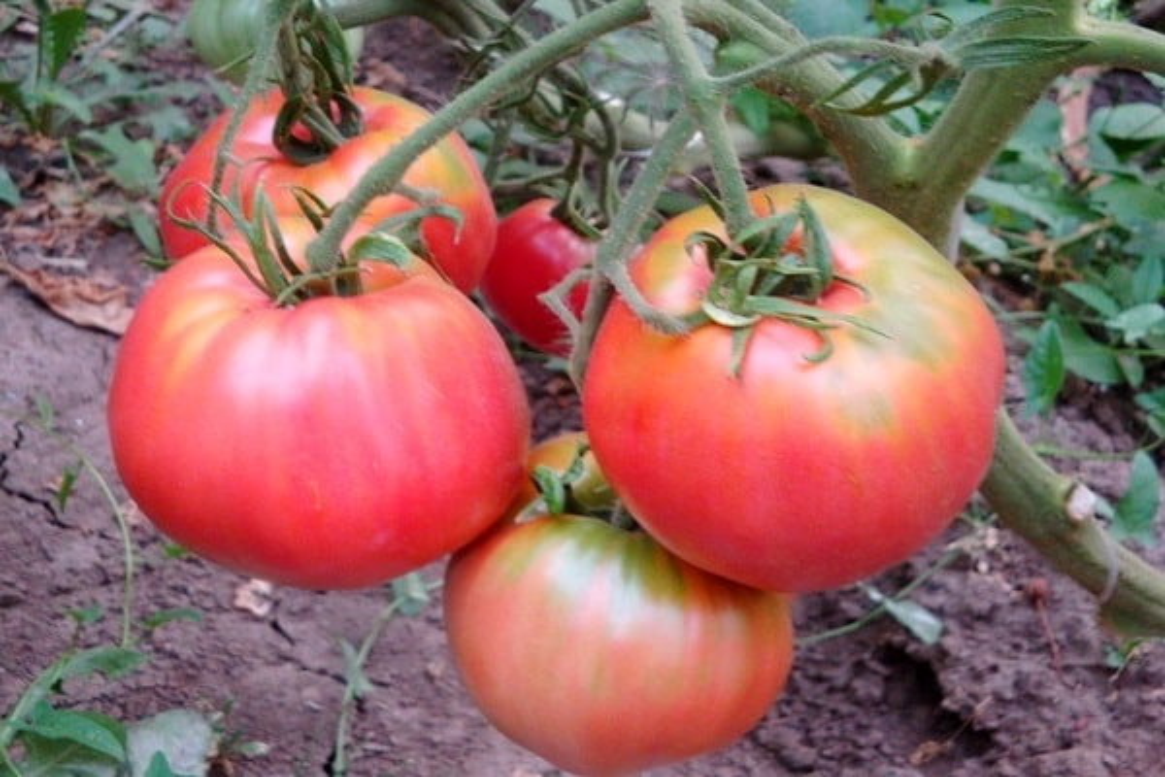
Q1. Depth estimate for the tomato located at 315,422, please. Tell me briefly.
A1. Looks like 51.2 centimeters.

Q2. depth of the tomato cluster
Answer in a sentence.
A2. The camera is 51.4 centimeters from the tomato cluster.

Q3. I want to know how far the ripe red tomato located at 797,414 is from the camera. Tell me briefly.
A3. Estimated at 48.4 centimeters.

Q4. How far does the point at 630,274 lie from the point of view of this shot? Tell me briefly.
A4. Approximately 51.9 centimeters.

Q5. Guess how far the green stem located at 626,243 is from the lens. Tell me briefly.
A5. Depth: 50.7 centimeters.

